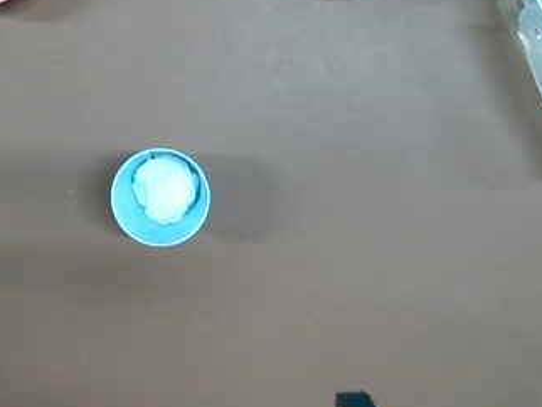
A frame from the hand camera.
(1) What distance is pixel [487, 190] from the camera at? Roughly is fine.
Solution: Around 60cm.
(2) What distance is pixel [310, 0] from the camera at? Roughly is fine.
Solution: Around 56cm.
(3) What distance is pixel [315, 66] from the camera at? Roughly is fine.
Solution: Around 57cm.
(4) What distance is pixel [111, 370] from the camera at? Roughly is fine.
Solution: Around 60cm.
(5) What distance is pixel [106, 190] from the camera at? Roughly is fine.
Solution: Around 57cm.
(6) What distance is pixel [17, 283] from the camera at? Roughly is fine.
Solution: Around 58cm.
